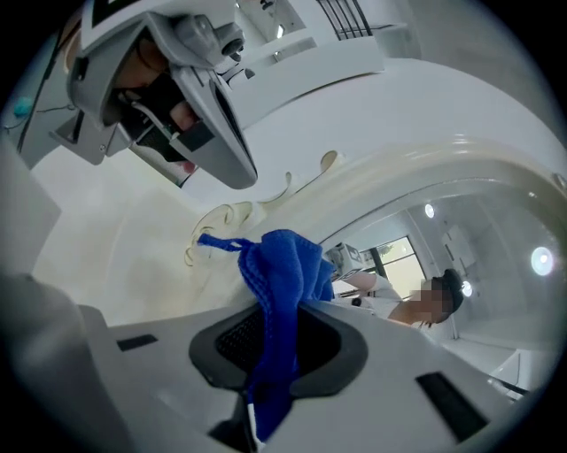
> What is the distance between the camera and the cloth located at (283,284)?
9 centimetres
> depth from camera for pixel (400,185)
10 centimetres
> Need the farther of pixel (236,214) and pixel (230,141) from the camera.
pixel (236,214)
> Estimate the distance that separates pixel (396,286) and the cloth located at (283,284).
702 centimetres
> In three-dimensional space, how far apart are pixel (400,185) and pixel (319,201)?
8 centimetres
